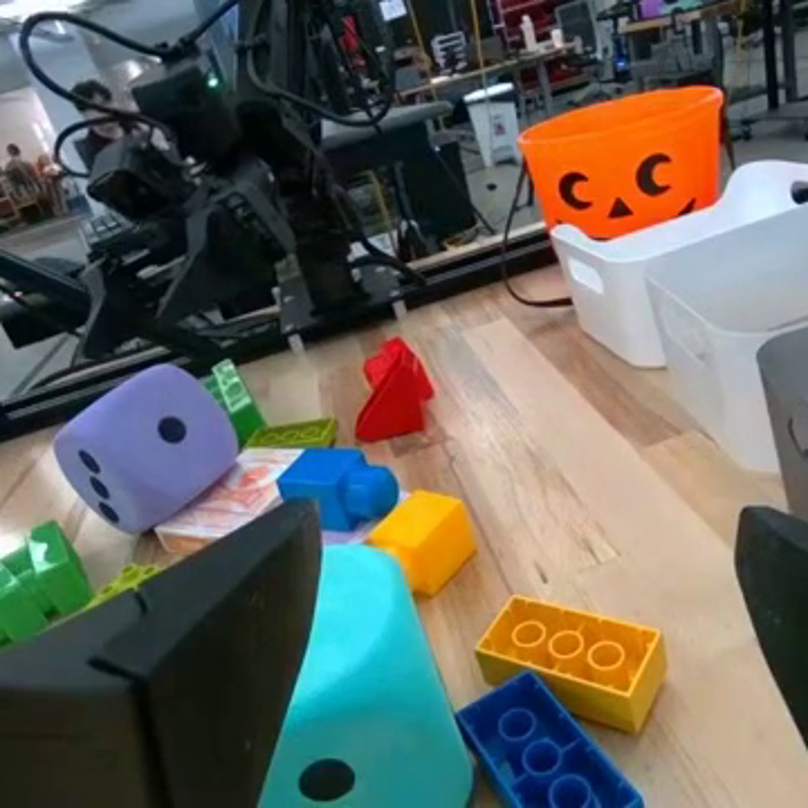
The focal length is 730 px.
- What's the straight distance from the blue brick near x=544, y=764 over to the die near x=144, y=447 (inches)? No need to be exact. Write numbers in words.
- twelve inches
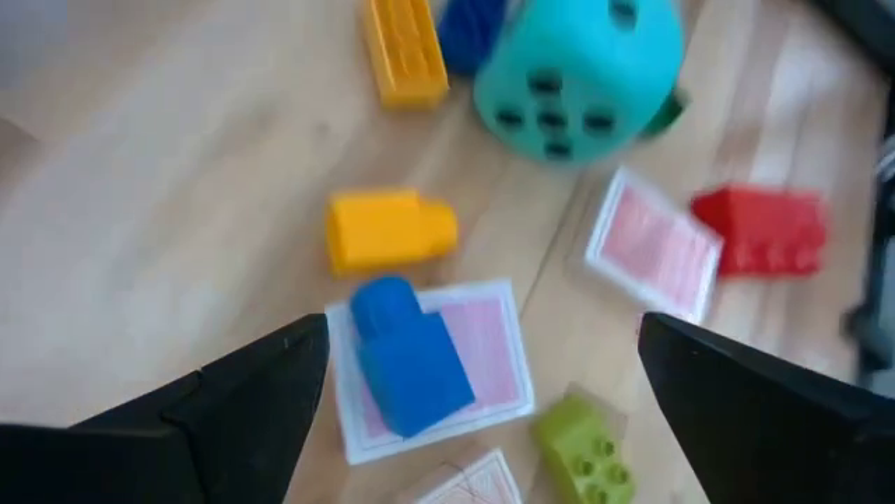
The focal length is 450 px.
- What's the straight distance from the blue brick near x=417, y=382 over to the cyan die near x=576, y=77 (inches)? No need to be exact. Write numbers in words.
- six inches
